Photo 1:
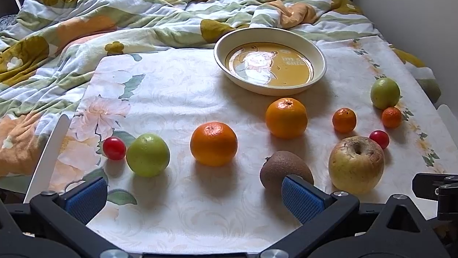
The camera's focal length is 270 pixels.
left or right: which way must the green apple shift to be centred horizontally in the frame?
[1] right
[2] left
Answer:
1
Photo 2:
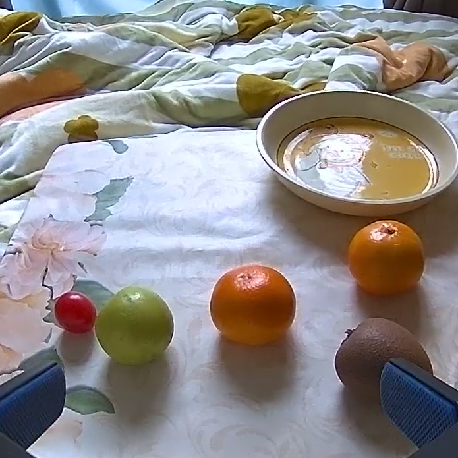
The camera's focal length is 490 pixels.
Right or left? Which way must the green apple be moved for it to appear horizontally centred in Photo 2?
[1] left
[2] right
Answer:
2
